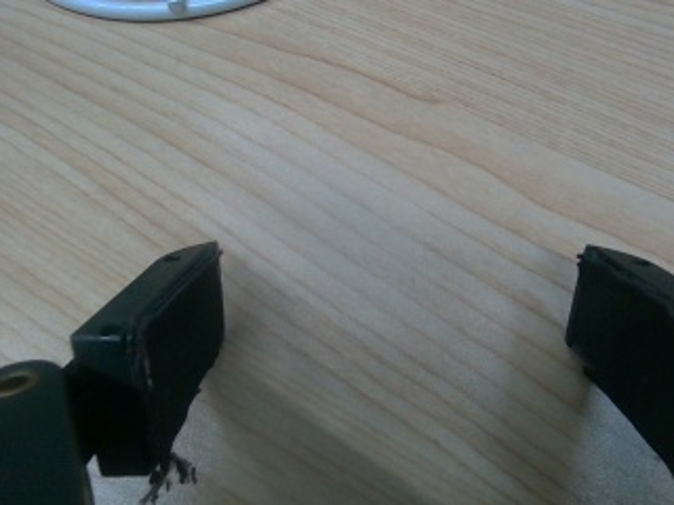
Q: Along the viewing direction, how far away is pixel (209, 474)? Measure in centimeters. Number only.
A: 9.3
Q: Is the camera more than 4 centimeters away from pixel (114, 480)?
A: Yes.
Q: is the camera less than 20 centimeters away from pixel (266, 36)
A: Yes.
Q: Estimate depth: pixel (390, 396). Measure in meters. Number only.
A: 0.099
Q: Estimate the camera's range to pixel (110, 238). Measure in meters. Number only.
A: 0.119
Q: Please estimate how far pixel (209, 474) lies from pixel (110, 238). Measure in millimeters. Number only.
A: 64
